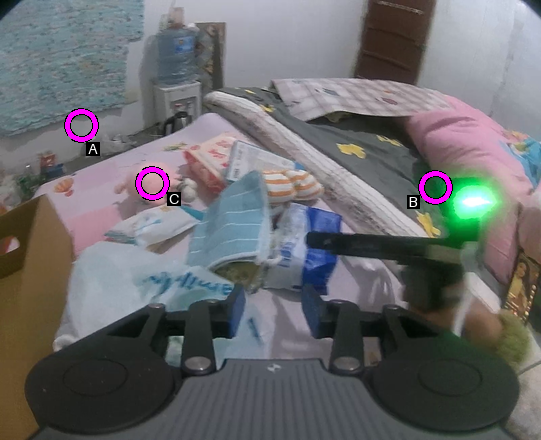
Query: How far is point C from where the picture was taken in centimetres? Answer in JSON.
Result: {"value_cm": 36.5}
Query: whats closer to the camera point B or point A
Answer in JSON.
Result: {"value": "point B"}
